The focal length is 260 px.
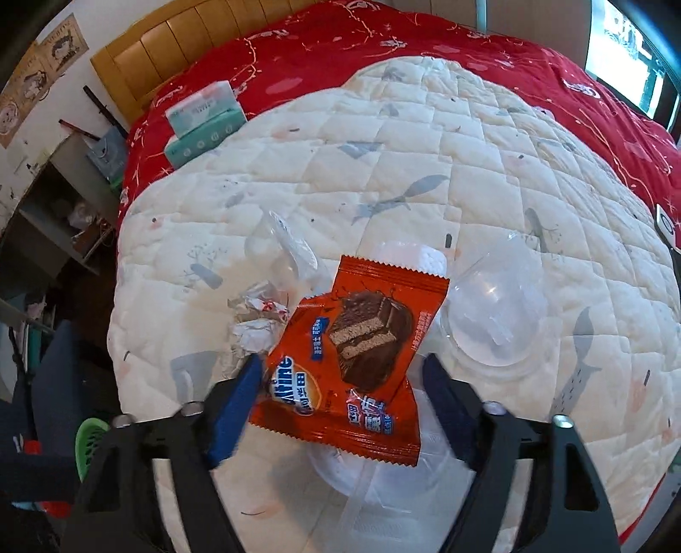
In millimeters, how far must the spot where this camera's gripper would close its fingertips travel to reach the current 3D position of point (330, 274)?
88

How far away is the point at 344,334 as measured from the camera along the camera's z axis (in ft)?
0.379

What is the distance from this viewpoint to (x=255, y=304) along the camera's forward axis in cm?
14.6

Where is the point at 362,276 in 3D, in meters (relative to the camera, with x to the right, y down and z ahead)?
(0.012, -0.007, 0.135)

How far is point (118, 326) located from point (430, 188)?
1.146ft

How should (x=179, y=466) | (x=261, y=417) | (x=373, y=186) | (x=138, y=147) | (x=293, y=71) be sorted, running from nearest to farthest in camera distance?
(x=179, y=466) → (x=261, y=417) → (x=373, y=186) → (x=293, y=71) → (x=138, y=147)

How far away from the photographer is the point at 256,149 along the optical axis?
30.2 centimetres

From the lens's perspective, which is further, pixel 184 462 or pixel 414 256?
pixel 414 256

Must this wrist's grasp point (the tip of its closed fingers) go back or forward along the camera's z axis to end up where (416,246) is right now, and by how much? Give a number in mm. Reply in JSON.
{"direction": "forward", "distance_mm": 35}

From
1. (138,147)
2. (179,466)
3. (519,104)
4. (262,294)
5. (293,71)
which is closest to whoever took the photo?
(179,466)

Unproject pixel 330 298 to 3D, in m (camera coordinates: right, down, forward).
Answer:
(-0.005, 0.004, 0.131)

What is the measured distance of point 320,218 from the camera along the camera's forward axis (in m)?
0.232

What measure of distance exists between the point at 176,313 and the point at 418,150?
0.293 metres

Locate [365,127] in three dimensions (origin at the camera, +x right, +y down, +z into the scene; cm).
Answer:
(3.3, -20.8, 28.9)

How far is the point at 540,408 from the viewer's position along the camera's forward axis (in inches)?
4.72

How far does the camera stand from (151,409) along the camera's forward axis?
0.156 metres

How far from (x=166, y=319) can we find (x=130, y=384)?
76 mm

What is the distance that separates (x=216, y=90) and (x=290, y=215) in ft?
1.010

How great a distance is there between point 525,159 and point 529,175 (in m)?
0.035

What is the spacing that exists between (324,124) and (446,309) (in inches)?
11.33

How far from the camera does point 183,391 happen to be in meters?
0.161

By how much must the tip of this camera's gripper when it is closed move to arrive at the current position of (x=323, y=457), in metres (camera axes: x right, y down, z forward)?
(-0.011, 0.062, 0.001)

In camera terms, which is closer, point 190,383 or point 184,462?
point 184,462

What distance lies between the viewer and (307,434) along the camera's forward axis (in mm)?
100

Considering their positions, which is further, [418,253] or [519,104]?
[519,104]

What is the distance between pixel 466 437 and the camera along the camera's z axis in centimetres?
6.6

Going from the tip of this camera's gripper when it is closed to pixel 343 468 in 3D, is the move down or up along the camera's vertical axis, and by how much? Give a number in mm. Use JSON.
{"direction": "down", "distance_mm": 67}
